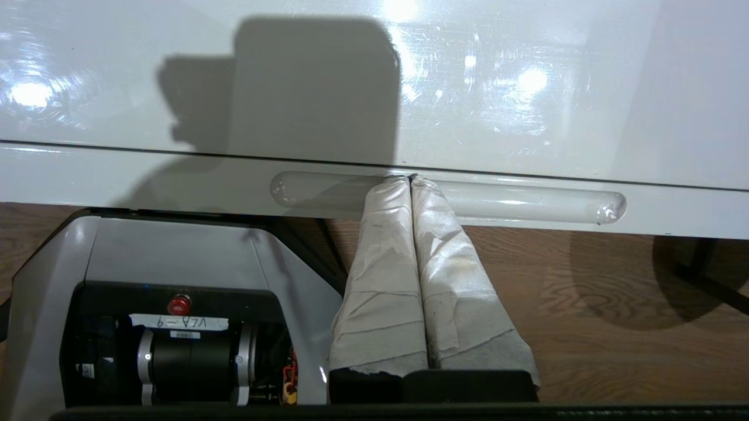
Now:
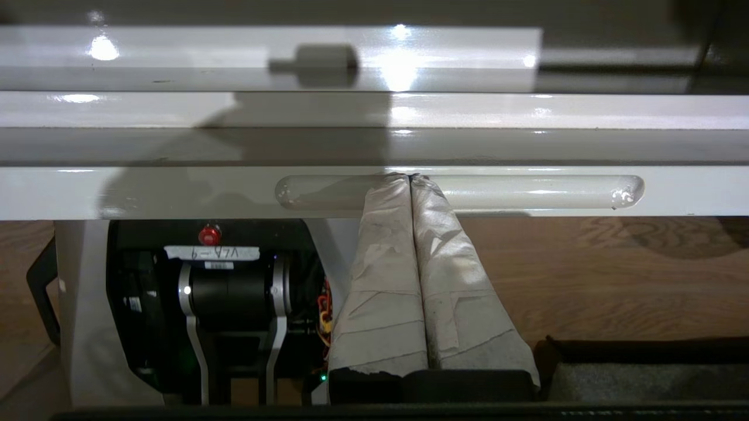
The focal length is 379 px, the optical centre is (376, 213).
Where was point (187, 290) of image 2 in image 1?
[147, 356]
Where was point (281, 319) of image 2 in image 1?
[243, 389]
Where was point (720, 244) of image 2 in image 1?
[666, 317]
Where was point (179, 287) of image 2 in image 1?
[139, 354]
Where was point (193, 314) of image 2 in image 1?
[150, 382]
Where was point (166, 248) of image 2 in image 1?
[131, 315]
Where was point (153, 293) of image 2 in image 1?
[110, 359]
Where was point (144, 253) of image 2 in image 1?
[106, 317]
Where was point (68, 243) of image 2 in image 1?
[25, 304]
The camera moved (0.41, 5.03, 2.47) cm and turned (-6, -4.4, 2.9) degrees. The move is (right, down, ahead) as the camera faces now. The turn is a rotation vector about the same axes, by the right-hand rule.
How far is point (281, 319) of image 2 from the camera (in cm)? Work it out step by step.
Match in image 1: (243, 389)
Lens distortion: small
Corrected for the turn = (243, 389) rotated by (6, 4.4, -2.9) degrees = (287, 345)
Parallax in y = 345 − 319 = 26 px
Pixels from centre = 345 − 213 = 132 px
Depth = (focal length × move down − pixels from centre × move ahead) / parallax = (379 × 5.03 − 132 × 2.47) / 26 = (1906.37 − 326.04) / 26 = 1580.33 / 26 = 60.8 cm
